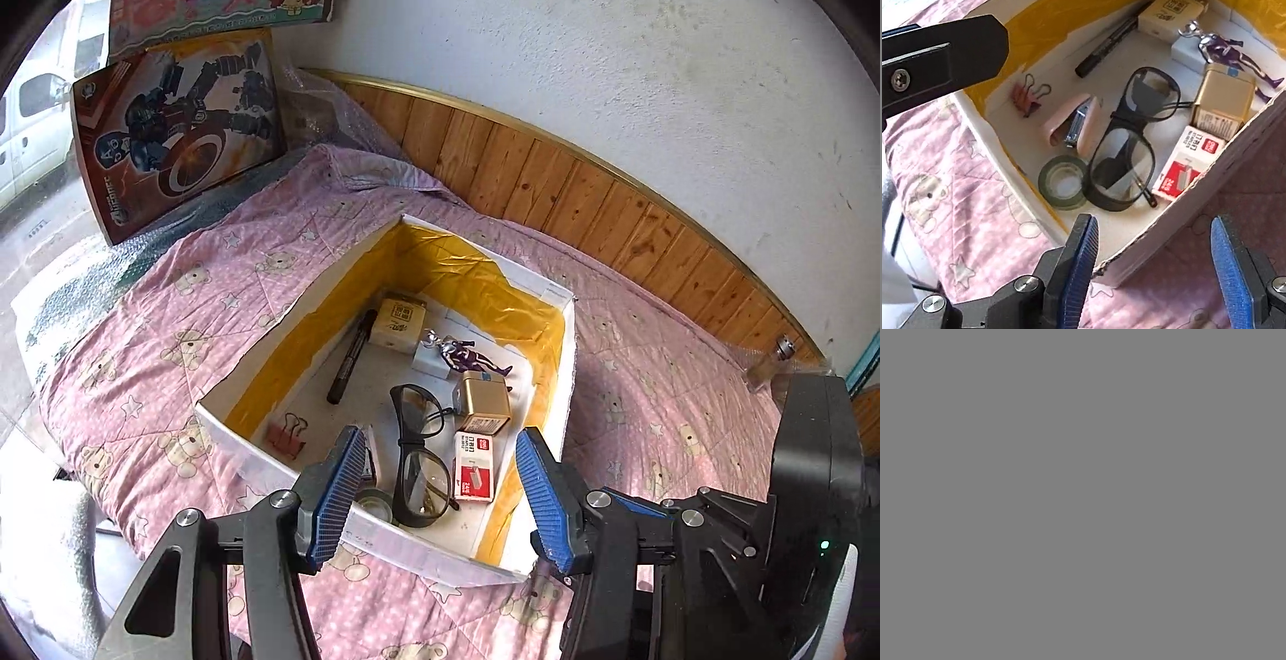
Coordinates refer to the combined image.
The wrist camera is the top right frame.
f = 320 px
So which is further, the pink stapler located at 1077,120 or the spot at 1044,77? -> the spot at 1044,77
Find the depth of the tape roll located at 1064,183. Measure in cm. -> 28.3 centimetres
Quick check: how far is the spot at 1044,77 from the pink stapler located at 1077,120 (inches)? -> 3.5 inches
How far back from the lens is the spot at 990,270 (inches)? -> 10.5 inches
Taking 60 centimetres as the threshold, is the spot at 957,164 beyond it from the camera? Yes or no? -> no
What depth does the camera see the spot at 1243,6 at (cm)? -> 30.0 centimetres
